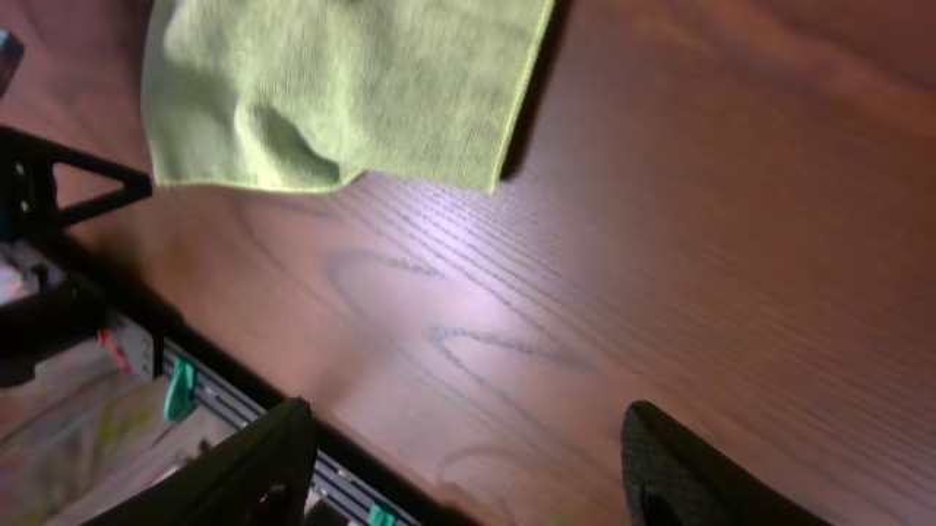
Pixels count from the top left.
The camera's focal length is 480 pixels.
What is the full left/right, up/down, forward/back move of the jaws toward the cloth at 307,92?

9.7 cm left, 4.5 cm up, 23.2 cm forward

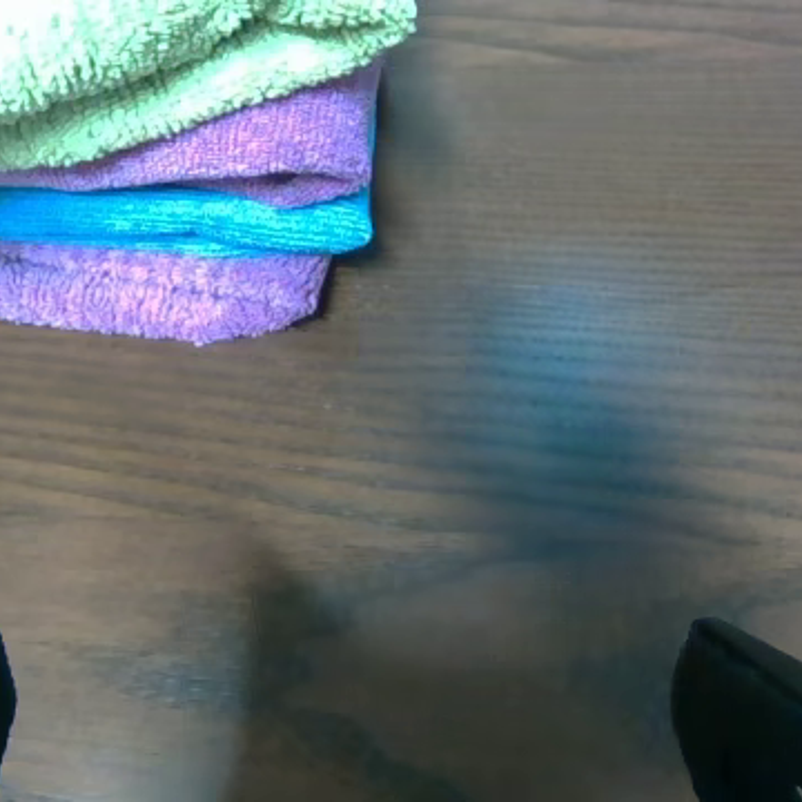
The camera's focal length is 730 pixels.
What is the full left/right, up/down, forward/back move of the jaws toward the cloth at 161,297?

4.9 cm left, 0.6 cm up, 13.7 cm forward

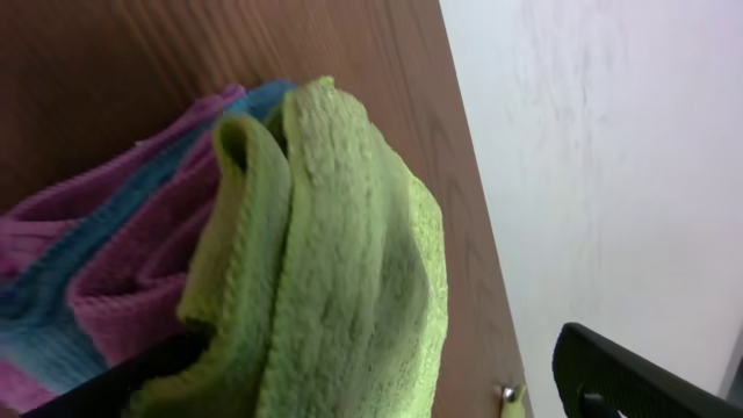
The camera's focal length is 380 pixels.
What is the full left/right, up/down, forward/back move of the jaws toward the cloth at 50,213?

11.2 cm left, 1.4 cm up, 4.5 cm forward

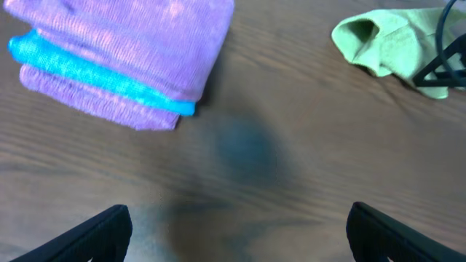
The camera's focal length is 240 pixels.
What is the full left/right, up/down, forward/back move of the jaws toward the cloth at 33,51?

16.3 cm left, 4.7 cm up, 12.8 cm forward

